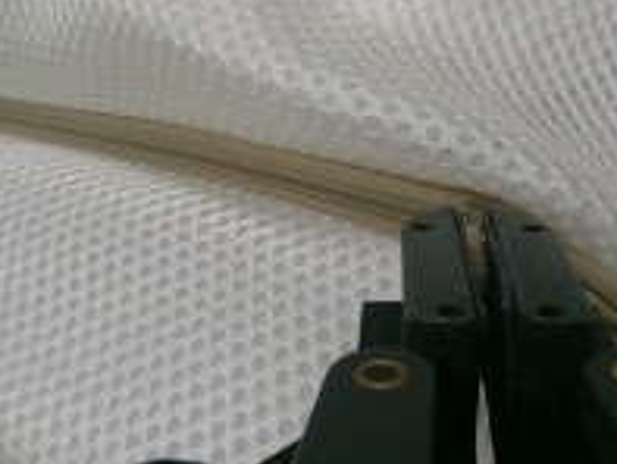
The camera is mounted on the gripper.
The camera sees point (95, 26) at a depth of 170 mm.
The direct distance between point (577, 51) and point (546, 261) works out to 65 mm.
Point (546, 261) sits 83 mm from the camera.
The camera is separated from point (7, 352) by 153 mm.
